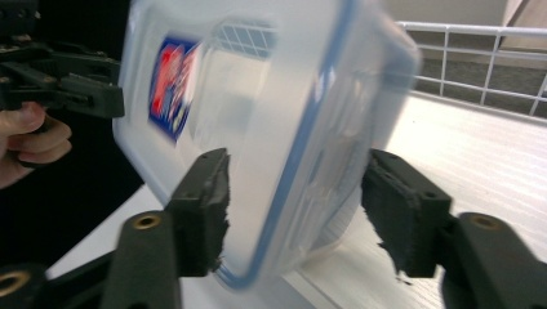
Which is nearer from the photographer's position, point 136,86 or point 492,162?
point 136,86

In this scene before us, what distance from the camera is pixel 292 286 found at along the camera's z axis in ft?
1.09

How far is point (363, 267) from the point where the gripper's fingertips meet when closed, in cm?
25.5

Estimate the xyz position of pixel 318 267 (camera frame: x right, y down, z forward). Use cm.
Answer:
(5.4, 13.5, 33.5)

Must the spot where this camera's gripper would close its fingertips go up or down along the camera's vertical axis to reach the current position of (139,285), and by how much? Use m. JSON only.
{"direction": "down", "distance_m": 0.018}

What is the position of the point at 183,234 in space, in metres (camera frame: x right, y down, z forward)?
(-0.025, 0.022, 0.077)

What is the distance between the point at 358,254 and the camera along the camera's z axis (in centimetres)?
32.7

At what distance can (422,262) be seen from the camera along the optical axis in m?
0.08

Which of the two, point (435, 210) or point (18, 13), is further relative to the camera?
point (18, 13)

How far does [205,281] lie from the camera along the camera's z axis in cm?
38.6

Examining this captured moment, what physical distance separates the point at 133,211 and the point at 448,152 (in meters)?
0.54

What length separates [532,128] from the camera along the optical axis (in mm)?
375

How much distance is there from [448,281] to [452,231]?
13mm

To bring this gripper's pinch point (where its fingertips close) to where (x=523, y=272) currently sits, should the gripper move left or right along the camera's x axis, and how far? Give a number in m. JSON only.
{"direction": "right", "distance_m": 0.040}

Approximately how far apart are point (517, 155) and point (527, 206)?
0.08m

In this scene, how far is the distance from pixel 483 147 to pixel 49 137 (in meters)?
0.50

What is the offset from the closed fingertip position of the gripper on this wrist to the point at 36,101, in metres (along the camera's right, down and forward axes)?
(-0.170, -0.043, 0.078)

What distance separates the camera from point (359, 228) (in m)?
0.34

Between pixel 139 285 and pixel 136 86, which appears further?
pixel 136 86

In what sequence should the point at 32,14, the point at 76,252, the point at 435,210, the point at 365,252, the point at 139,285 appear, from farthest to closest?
1. the point at 76,252
2. the point at 365,252
3. the point at 32,14
4. the point at 435,210
5. the point at 139,285

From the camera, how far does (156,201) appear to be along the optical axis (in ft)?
1.71

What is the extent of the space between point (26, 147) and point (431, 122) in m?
0.50

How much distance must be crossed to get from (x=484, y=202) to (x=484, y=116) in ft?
0.49

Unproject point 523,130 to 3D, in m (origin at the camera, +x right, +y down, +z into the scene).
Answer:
(0.339, -0.032, 0.377)

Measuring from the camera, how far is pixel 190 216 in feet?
0.25

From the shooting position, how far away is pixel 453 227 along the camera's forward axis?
7.2 cm

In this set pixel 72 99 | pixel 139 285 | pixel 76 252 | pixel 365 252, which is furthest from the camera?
pixel 76 252
